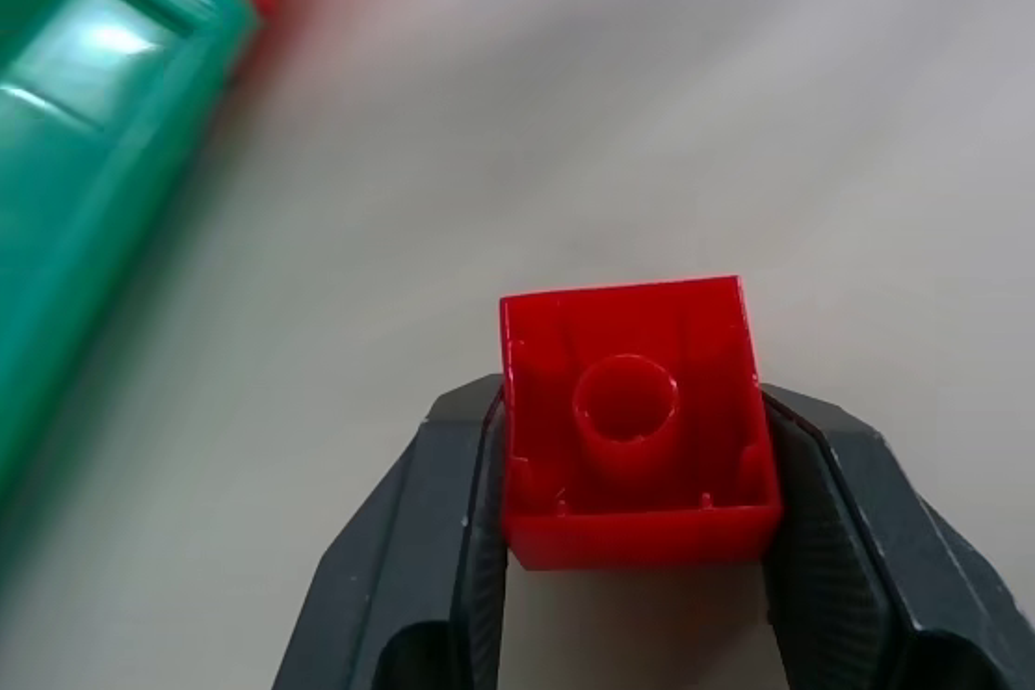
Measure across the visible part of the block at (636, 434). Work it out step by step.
Physical size ≈ 3.5 cm
Edge pixels: (627, 287), (645, 565)
Size in the image = √((645 - 627)² + (565 - 287)²) = 279 px
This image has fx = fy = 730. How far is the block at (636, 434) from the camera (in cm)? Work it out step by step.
Distance from the camera = focal length · physical size / size in the image = 730 · 3.5 / 279 = 9.2 cm
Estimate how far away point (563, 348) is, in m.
0.095
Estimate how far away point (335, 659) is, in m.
0.059
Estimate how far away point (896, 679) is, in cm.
6.1
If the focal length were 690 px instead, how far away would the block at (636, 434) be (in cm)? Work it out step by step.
Distance from the camera = focal length · physical size / size in the image = 690 · 3.5 / 279 = 8.7 cm
